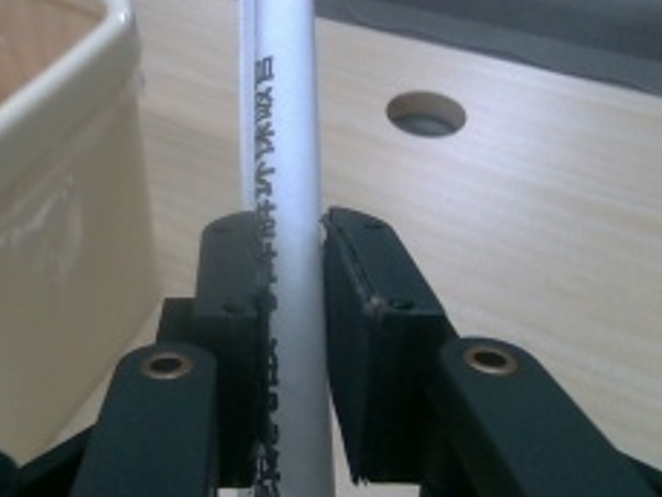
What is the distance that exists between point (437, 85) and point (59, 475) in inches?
15.93

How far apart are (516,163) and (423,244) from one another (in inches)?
3.54

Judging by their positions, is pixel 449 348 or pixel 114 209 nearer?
pixel 449 348

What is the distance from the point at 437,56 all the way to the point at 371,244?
394 millimetres

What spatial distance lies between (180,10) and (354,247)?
1.496 ft

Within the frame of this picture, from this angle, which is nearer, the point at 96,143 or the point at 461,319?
the point at 96,143

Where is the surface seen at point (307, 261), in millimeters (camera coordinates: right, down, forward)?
(-4, 2, 96)

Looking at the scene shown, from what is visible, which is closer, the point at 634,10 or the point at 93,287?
the point at 93,287

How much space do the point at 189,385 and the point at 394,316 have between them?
0.025m

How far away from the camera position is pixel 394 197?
356 mm

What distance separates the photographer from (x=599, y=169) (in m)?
0.384

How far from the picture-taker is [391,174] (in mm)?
368

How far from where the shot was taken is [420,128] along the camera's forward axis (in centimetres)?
40.6

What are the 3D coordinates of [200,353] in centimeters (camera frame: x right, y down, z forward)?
(-1.5, 1.2, 7.1)

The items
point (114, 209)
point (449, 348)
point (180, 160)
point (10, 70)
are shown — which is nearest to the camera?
point (449, 348)

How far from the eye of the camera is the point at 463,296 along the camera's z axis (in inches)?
12.37

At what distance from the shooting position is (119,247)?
24.1 cm

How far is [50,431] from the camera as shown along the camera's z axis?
9.57 inches

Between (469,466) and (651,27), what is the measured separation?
6.466 ft

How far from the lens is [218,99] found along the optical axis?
1.335ft

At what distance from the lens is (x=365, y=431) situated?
0.263 ft

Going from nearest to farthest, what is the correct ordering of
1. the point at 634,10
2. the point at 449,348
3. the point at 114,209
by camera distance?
the point at 449,348, the point at 114,209, the point at 634,10

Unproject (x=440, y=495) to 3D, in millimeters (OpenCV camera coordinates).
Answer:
(12, 28, 77)
